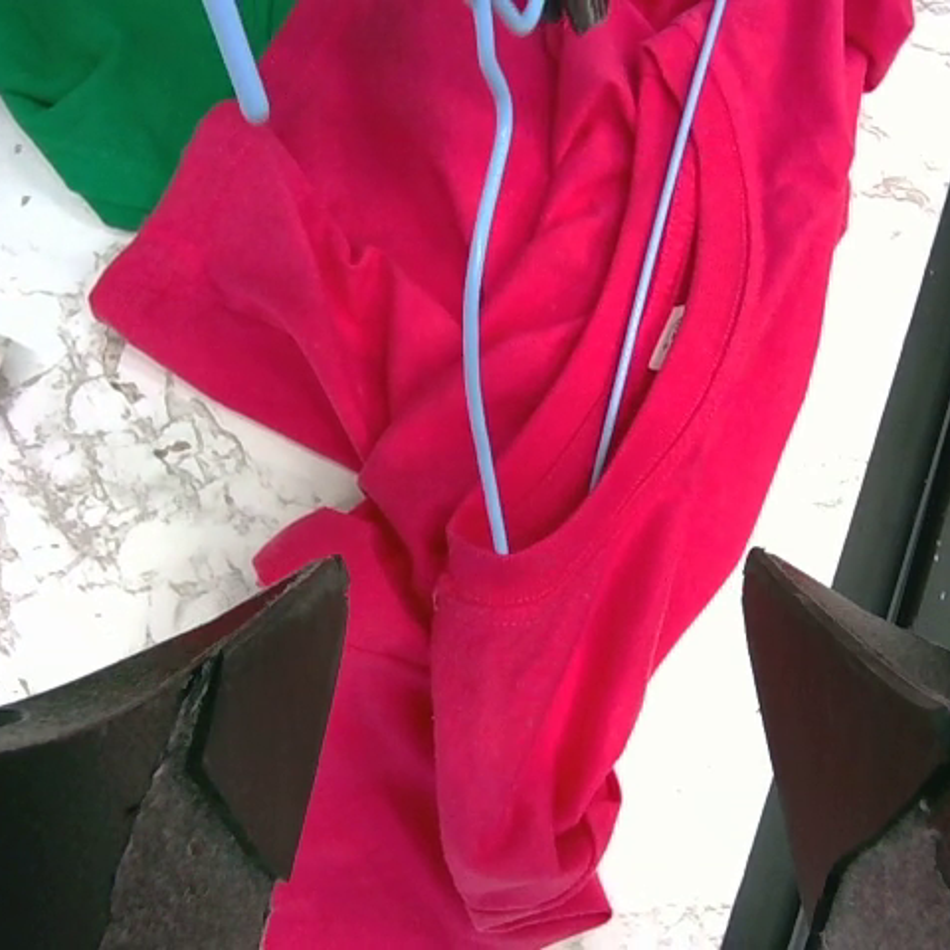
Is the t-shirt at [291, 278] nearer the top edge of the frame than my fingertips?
yes
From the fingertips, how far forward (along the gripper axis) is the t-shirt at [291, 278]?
15.6 cm
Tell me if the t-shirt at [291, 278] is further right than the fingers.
no
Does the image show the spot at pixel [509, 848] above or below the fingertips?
below
